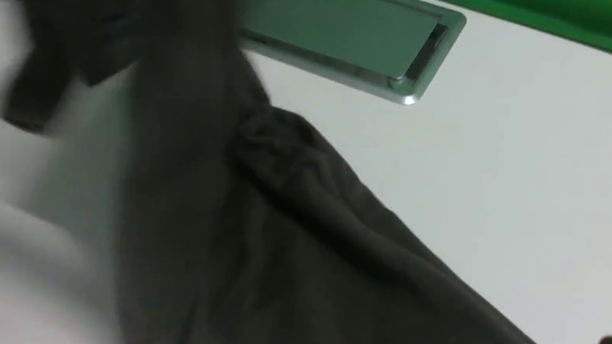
Q1. What's the camera depth reading for point x=273, y=122, in centimeters?
A1. roughly 52.6cm

Q2. What's the camera depth reading for point x=489, y=256, in centimeters?
A2. roughly 48.4cm

Q3. More than 100cm between the camera and point x=588, y=101? Yes or no?
A3. no

Q4. I need the actual distance from point x=332, y=159 to point x=489, y=256, not the on-screen one. Use centimeters.
A4. roughly 13.4cm

Q5. What distance separates point x=332, y=159 from the camera, in centimeters?
A5. roughly 52.3cm

Q6. In this picture, how far from the camera is point x=63, y=154, in centimeters?
A6. roughly 59.2cm

